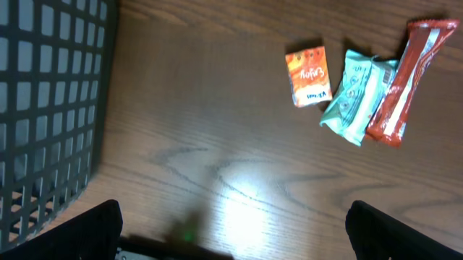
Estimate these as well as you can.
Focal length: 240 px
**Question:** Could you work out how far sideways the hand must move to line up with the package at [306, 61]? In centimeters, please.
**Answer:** Right 9.8cm.

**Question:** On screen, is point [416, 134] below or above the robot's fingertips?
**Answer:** Above.

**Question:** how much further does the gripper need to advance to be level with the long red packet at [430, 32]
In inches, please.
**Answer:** Approx. 10.1in.

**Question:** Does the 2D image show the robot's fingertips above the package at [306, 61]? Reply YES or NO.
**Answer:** NO.

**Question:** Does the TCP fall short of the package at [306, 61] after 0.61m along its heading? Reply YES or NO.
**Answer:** NO.

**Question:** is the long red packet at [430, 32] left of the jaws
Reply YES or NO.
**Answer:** NO.

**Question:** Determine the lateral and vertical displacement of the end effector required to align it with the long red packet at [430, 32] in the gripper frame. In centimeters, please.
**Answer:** Right 25.4cm, then up 5.4cm.

